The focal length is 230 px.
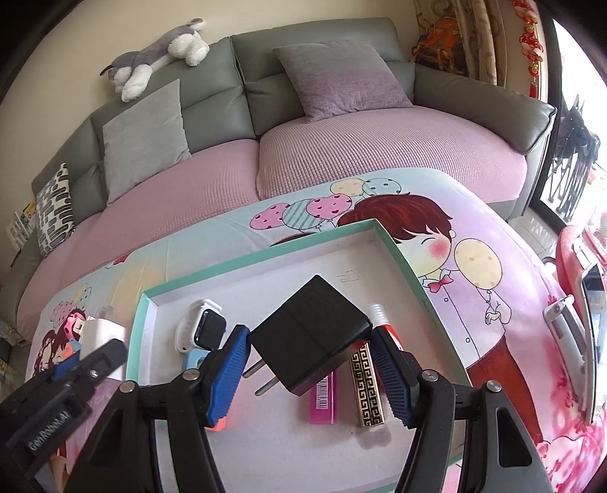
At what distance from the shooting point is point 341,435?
0.139 meters

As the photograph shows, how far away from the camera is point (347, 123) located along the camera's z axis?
1.816ft

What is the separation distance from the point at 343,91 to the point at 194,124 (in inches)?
21.80

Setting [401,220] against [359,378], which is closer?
[359,378]

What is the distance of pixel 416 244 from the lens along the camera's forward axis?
0.235m

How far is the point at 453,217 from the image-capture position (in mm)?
247

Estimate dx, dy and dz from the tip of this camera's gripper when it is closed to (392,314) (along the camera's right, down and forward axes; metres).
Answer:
(0.074, 0.005, 0.064)

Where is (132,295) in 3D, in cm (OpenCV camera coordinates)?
(-26.8, 4.3, 28.2)

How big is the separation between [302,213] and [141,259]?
0.294 metres

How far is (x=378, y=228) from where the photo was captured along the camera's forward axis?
9.13 inches

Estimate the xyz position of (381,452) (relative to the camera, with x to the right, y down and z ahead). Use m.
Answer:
(0.053, 0.133, 0.124)

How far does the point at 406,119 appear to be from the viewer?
1.768 feet

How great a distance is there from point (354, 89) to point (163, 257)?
2.441ft

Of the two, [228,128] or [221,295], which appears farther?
[228,128]

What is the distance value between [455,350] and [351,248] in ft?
0.497

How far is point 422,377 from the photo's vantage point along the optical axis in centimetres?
7.1

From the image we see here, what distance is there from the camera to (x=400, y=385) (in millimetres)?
72

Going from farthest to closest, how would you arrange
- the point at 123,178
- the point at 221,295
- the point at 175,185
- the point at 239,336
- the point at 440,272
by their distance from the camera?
the point at 123,178
the point at 175,185
the point at 221,295
the point at 440,272
the point at 239,336

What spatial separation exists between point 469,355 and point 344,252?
0.164m

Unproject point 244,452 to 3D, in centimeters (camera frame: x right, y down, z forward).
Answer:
(-5.1, 14.8, 13.9)

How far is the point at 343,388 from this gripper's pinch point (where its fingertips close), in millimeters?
71

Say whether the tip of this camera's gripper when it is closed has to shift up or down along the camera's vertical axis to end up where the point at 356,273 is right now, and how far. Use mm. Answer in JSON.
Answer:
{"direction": "up", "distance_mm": 31}

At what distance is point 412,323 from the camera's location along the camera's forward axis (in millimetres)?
182

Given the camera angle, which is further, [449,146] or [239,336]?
[449,146]

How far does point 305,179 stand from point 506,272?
1.201 feet

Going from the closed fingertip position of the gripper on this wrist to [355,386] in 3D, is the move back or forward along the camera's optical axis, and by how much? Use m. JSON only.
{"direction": "forward", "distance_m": 0.019}

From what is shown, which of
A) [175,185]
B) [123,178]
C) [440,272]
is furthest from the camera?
[123,178]
